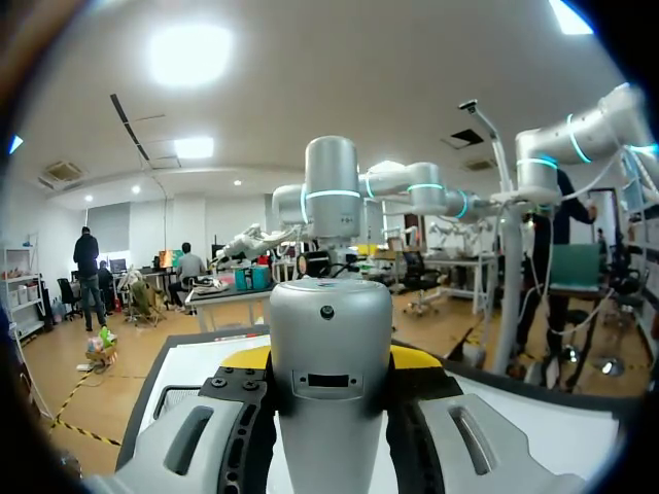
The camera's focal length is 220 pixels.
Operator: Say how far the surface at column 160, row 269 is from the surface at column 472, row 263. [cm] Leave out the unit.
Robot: 562.9
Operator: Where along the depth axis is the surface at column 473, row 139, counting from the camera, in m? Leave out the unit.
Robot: 2.550
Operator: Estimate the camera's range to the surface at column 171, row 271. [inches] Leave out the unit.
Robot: 140.3
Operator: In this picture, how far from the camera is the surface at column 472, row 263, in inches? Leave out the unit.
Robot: 101.6
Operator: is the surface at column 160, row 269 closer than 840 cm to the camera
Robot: Yes.
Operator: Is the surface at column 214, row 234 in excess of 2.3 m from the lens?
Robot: Yes.
